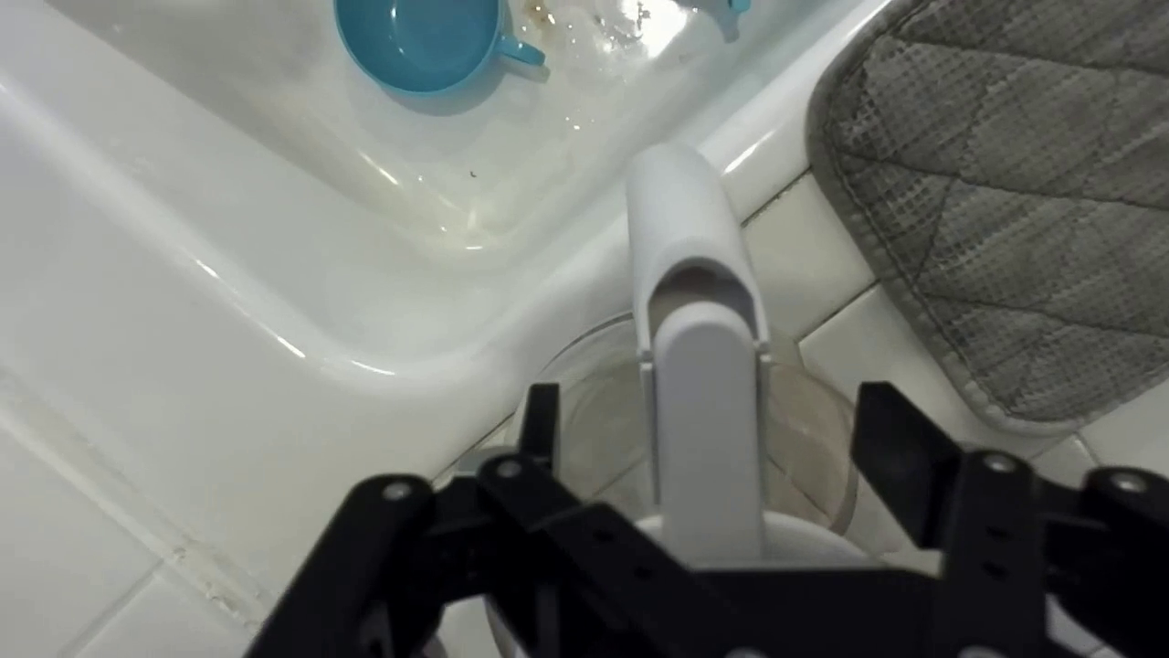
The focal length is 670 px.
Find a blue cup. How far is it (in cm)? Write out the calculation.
Location: (420, 41)
Opposite edges: (346, 47), (536, 47)
Size in the image = 536 - 346 = 190 px
Physical size ≈ 11.2 cm
Distance from the camera = focal length × physical size / size in the image = 670 × 11.2 / 190 = 39.5 cm
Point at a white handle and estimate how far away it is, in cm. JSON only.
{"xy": [711, 429], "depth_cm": 13.5}
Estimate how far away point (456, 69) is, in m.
0.42
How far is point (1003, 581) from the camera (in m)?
0.08
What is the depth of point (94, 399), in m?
0.31
